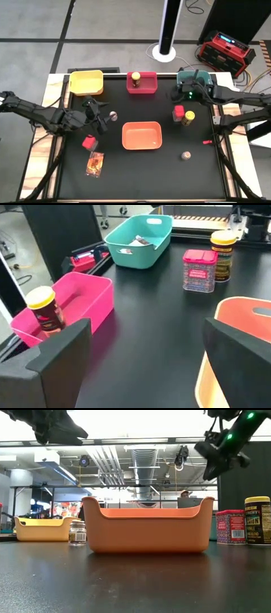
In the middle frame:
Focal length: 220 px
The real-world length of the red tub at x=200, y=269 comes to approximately 92 mm.
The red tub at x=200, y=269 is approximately 64 mm in width.
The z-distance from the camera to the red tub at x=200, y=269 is 457 mm.
